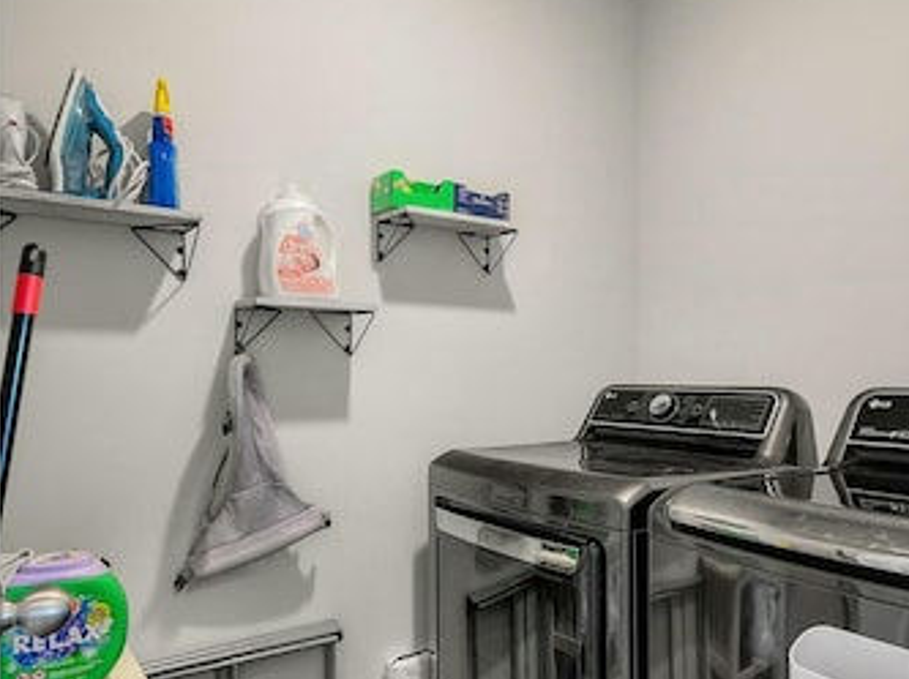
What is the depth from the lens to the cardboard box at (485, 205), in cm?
208.7
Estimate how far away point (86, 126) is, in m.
1.494
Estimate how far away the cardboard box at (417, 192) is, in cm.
196.6
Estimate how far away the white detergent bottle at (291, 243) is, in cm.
178.2
